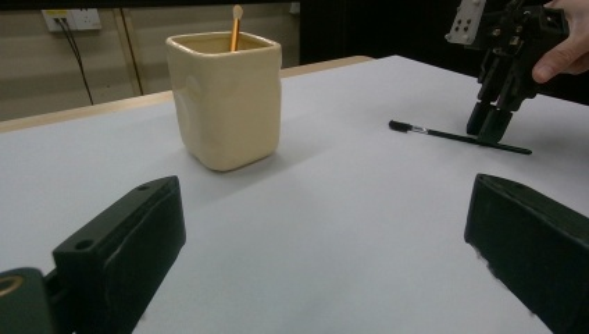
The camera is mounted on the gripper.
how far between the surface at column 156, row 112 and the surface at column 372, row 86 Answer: Approximately 343 mm.
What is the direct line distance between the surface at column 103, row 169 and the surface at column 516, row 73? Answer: Straight line: 420 mm.
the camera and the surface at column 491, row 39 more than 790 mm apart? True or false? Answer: false
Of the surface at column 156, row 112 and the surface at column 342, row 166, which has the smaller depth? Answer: Looks like the surface at column 342, row 166.
